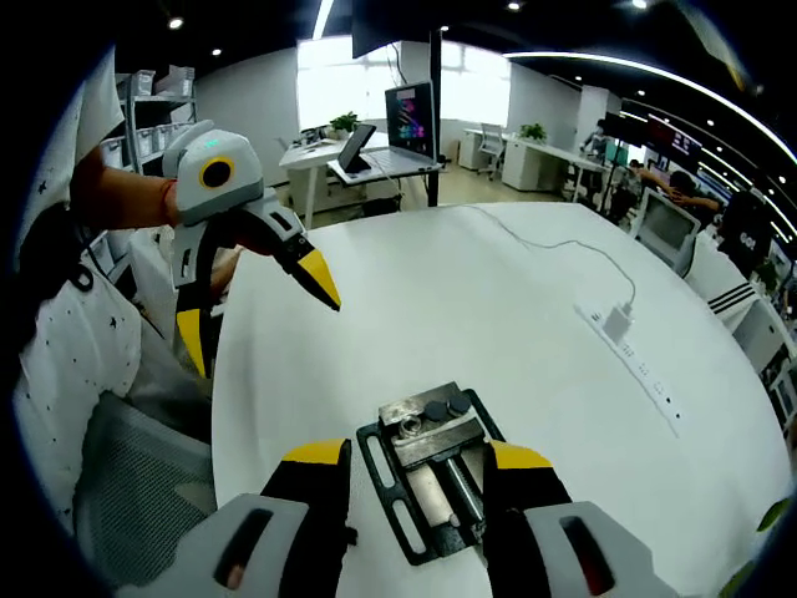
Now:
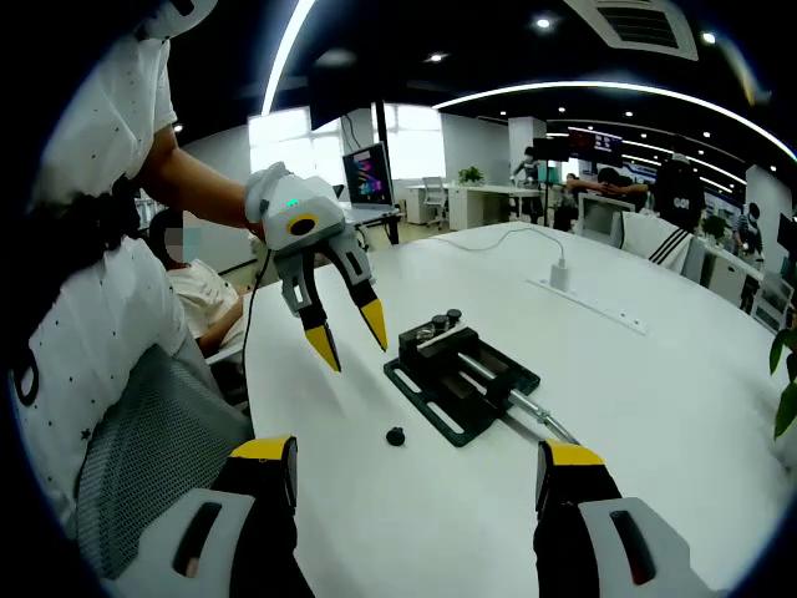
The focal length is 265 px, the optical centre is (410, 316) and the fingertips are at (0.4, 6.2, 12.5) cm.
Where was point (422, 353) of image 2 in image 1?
[399, 454]
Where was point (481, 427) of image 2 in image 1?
[446, 551]
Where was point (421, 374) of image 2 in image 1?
[397, 465]
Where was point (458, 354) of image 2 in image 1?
[448, 461]
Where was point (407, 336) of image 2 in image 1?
[388, 417]
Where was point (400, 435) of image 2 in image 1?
[353, 532]
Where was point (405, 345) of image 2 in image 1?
[382, 427]
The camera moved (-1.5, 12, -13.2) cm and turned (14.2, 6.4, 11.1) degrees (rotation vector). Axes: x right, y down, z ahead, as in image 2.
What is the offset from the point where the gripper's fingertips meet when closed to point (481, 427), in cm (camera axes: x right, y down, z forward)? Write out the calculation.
In image 1: (446, 551)
Lens distortion: too large to triangulate
Depth by eye ≈ 23.8 cm
Right of the camera ≈ 7.0 cm
Down from the camera ≈ 10.9 cm
From the fingertips = (right, down, depth) − fingertips = (7.0, 10.9, 23.8) − (0.4, 6.2, 12.5) = (6.6, 4.7, 11.3) cm
Would the fingertips close on that exact spot? no
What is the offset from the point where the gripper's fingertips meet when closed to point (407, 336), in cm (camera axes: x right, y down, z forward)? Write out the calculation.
In image 1: (388, 417)
Lens distortion: small
With the camera's turn undone = (388, 417) rotated by (-14.2, -6.4, -11.1) degrees = (383, 510)
Shift in y = 510 − 336 = 174 px
Pixels from centre = 510 − 316 = 194 px
Depth = (focal length × move down − pixels from centre × move ahead) ÷ shift = (265 × 12 − 194 × (-13.2)) ÷ 174 = (3180 − (-2560.8)) ÷ 174 = 5740.8 ÷ 174 = 33.0 cm
Right of the camera = (x − centre x) × depth ÷ focal length = (407 − 410) × 33.0 ÷ 265 = -0.4 cm
Down from the camera = (y − centre y) × depth ÷ focal length = (336 − 316) × 33.0 ÷ 265 = 2.5 cm
From the fingertips = (right, down, depth) − fingertips = (-0.4, 2.5, 33.0) − (0.4, 6.2, 12.5) = (-0.8, -3.7, 20.5) cm
Would the fingertips close on that exact spot? no
